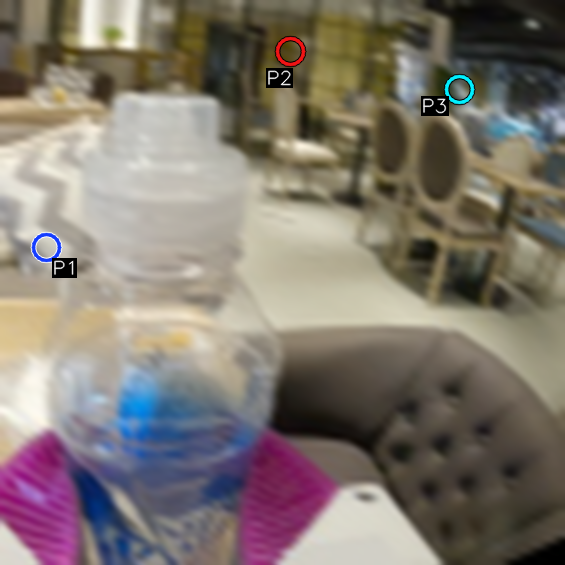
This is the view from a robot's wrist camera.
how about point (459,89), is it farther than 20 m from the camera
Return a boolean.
false
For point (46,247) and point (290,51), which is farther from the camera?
point (290,51)
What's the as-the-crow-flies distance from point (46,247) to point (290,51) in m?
5.80 m
